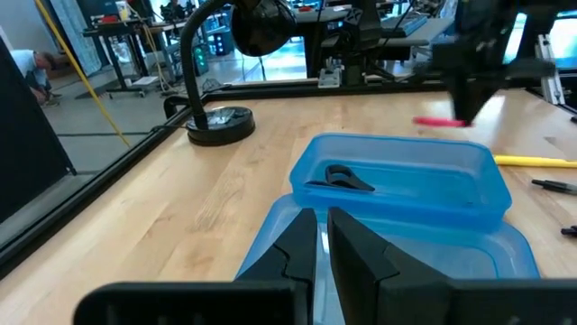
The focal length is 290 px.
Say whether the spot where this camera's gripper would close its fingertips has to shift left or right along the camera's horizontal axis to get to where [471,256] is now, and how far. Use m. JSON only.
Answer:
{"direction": "right", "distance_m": 0.146}

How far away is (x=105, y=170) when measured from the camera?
0.432 m

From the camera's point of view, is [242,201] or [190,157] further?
[190,157]

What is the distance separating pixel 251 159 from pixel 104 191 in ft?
0.709

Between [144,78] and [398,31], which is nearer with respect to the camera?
[398,31]

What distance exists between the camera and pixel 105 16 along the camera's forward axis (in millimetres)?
3741

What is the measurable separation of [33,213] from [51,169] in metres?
0.444

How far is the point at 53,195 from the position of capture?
81.94 inches

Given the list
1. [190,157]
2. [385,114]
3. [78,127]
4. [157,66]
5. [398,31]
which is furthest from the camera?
[157,66]

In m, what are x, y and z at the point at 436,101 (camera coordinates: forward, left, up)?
(0.596, -0.299, 0.132)

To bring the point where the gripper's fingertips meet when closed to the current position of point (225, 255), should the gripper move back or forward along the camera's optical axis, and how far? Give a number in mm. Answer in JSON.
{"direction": "forward", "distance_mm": 181}

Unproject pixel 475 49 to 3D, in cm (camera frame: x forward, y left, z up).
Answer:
(38.0, -24.2, 15.3)

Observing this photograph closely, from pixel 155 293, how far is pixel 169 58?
510.6cm

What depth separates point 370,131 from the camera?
0.506 metres

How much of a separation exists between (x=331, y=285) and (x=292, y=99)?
0.520m

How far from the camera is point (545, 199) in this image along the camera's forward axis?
312 millimetres

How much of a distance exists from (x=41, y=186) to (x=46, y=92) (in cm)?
263.0

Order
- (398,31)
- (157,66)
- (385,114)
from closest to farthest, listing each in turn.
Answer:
(385,114) → (398,31) → (157,66)

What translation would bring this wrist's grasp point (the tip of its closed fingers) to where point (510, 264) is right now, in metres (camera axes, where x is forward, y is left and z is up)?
(0.124, -0.168, -0.060)

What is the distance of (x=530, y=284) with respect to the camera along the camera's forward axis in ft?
0.116

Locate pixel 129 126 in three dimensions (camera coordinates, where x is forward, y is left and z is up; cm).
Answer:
(317.2, 176.7, 42.8)

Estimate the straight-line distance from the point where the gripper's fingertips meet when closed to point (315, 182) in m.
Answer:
0.246

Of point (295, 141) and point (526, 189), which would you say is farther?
point (295, 141)

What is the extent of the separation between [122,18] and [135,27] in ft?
0.596

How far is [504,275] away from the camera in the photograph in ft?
0.754

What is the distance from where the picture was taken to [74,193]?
38.0 cm

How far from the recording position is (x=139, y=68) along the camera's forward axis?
4.609 metres
